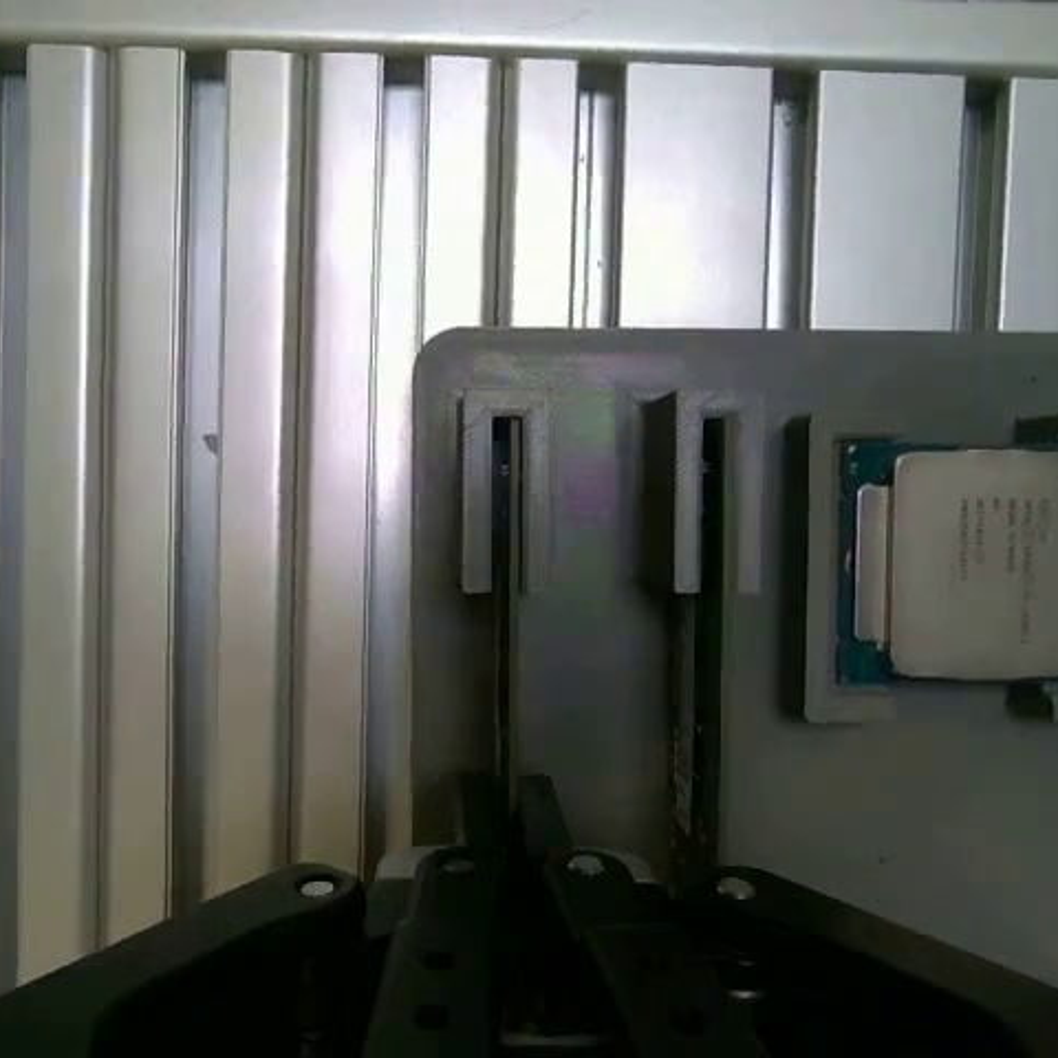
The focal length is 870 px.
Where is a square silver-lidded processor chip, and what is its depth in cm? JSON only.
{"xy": [990, 523], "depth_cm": 15.7}
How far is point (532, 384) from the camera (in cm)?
16.9
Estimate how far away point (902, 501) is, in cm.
15.7
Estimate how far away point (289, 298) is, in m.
0.178
